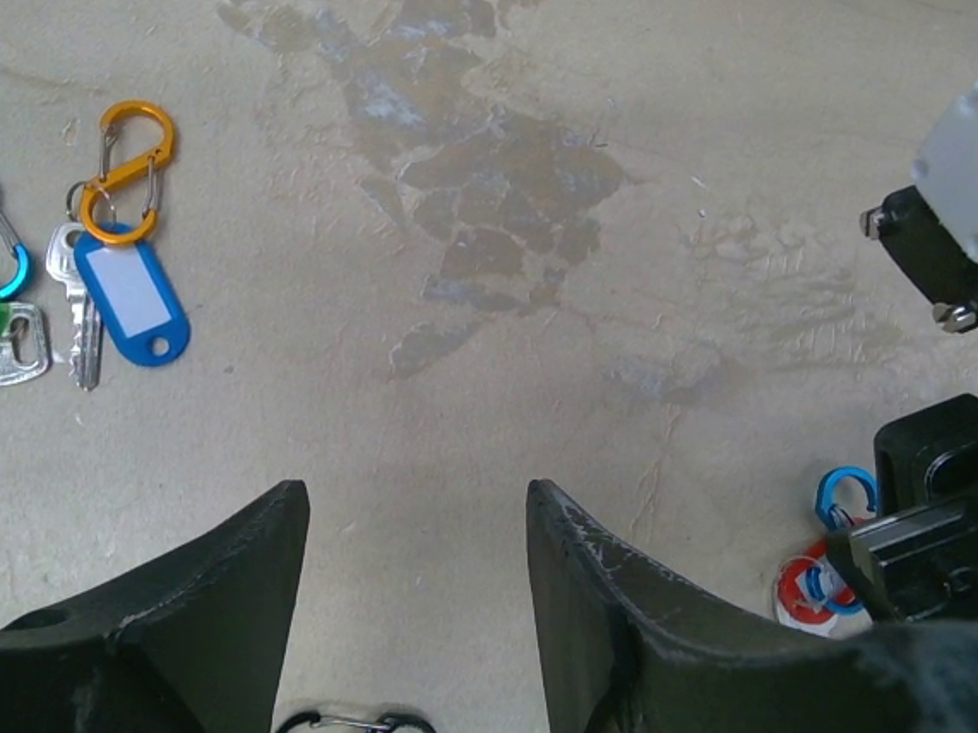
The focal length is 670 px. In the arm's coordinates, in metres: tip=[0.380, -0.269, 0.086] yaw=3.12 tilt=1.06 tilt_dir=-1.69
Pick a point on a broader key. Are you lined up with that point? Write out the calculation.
Broader key: pixel (11, 350)
Going straight down, the gripper lands at: (388, 509)
Error right in the picture ≈ -0.116 m
Error up in the picture ≈ 0.047 m
Picture right, in the arm's axes = (cos(yaw), sin(yaw)) = (cos(3.12), sin(3.12)) = (-1.000, 0.022)
Picture up, in the arm's axes = (-sin(yaw), cos(yaw)) = (-0.022, -1.000)
Move = error right × picture right + error up × picture up = -0.116 × (-1.000, 0.022) + 0.047 × (-0.022, -1.000) = (0.115, -0.050) m
New position = tip + move = (0.380, -0.269) + (0.115, -0.050) = (0.495, -0.319) m
Length of the move = √(0.115² + (-0.050)²) = 0.125 m
Lined up (within 0.02 m)? 0.125 ≥ 0.02, so no
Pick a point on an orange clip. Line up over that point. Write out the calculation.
Orange clip: pixel (125, 172)
Going straight down, the gripper lands at: (388, 509)
Error right in the picture ≈ -0.086 m
Error up in the picture ≈ 0.104 m
Picture right, in the arm's axes = (cos(yaw), sin(yaw)) = (cos(3.12), sin(3.12)) = (-1.000, 0.022)
Picture up, in the arm's axes = (-sin(yaw), cos(yaw)) = (-0.022, -1.000)
Move = error right × picture right + error up × picture up = -0.086 × (-1.000, 0.022) + 0.104 × (-0.022, -1.000) = (0.084, -0.106) m
New position = tip + move = (0.380, -0.269) + (0.084, -0.106) = (0.464, -0.375) m
Length of the move = √(0.084² + (-0.106)²) = 0.135 m
Lined up already (within 0.02 m)? 0.135 ≥ 0.02, so no
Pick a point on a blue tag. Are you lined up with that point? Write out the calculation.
Blue tag: pixel (136, 295)
Going straight down, the gripper lands at: (388, 509)
Error right in the picture ≈ -0.080 m
Error up in the picture ≈ 0.064 m
Picture right, in the arm's axes = (cos(yaw), sin(yaw)) = (cos(3.12), sin(3.12)) = (-1.000, 0.022)
Picture up, in the arm's axes = (-sin(yaw), cos(yaw)) = (-0.022, -1.000)
Move = error right × picture right + error up × picture up = -0.080 × (-1.000, 0.022) + 0.064 × (-0.022, -1.000) = (0.079, -0.066) m
New position = tip + move = (0.380, -0.269) + (0.079, -0.066) = (0.459, -0.335) m
Length of the move = √(0.079² + (-0.066)²) = 0.103 m
Lined up (within 0.02 m)? 0.103 ≥ 0.02, so no
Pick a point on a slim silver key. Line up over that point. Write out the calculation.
Slim silver key: pixel (81, 319)
Going straight down, the gripper lands at: (388, 509)
Error right in the picture ≈ -0.097 m
Error up in the picture ≈ 0.057 m
Picture right, in the arm's axes = (cos(yaw), sin(yaw)) = (cos(3.12), sin(3.12)) = (-1.000, 0.022)
Picture up, in the arm's axes = (-sin(yaw), cos(yaw)) = (-0.022, -1.000)
Move = error right × picture right + error up × picture up = -0.097 × (-1.000, 0.022) + 0.057 × (-0.022, -1.000) = (0.096, -0.059) m
New position = tip + move = (0.380, -0.269) + (0.096, -0.059) = (0.476, -0.328) m
Length of the move = √(0.096² + (-0.059)²) = 0.113 m
Lined up already (within 0.02 m)? 0.113 ≥ 0.02, so no
